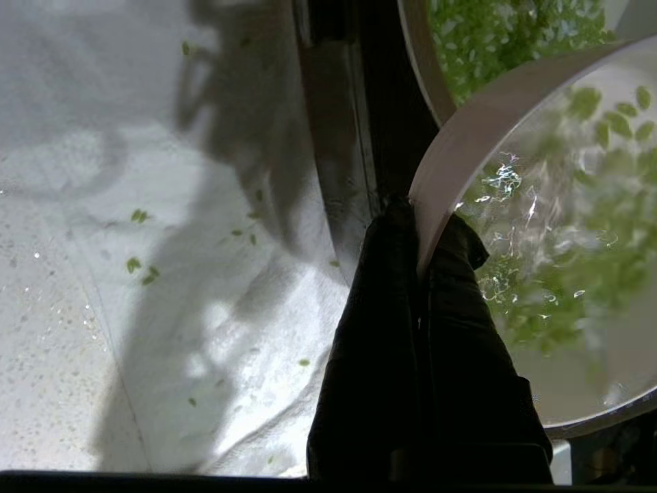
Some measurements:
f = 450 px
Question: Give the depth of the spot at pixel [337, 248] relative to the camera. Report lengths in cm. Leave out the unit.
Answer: 36

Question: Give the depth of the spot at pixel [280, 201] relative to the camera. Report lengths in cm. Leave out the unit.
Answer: 35

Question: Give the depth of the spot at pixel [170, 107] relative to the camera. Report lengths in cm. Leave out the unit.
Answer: 31

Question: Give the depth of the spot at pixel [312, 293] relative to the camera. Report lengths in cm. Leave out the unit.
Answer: 37

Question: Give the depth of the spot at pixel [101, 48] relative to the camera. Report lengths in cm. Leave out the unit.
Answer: 29

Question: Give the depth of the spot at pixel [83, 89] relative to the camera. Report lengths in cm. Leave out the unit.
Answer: 30

